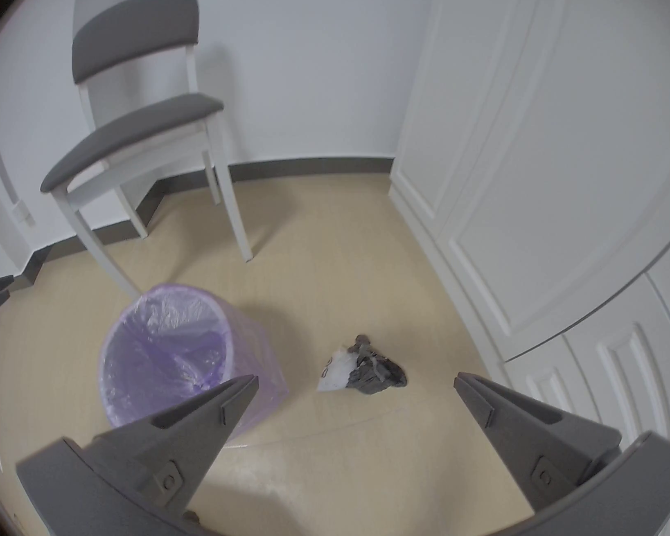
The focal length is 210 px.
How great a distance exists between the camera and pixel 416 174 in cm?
65.6

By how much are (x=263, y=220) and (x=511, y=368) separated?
0.876 meters

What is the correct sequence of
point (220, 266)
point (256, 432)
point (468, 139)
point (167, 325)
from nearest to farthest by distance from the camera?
point (167, 325) < point (256, 432) < point (468, 139) < point (220, 266)

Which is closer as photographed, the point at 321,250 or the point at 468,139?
the point at 468,139

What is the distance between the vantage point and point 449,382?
0.437m

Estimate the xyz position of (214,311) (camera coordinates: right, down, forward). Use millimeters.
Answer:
(-171, 60, 275)

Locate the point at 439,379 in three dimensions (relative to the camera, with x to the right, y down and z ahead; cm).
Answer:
(25.3, 27.5, 44.2)

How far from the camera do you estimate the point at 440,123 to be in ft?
1.598

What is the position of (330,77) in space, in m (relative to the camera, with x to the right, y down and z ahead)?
(-0.032, -0.736, 0.655)

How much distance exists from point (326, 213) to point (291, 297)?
381mm

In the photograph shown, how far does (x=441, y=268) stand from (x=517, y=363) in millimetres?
356

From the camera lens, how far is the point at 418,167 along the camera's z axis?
2.081ft

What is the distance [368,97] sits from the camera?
0.738 metres

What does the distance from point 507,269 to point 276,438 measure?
1.989 feet

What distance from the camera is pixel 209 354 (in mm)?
281

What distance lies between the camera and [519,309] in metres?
0.344

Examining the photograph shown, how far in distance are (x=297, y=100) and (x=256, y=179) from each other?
1.301ft

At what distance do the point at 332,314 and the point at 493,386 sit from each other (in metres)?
0.492

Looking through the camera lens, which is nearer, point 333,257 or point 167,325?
point 167,325

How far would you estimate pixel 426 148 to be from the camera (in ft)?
1.890

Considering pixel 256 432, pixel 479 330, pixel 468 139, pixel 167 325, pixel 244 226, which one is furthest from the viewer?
pixel 244 226

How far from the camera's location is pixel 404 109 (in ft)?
2.592

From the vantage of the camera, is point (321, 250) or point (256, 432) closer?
point (256, 432)
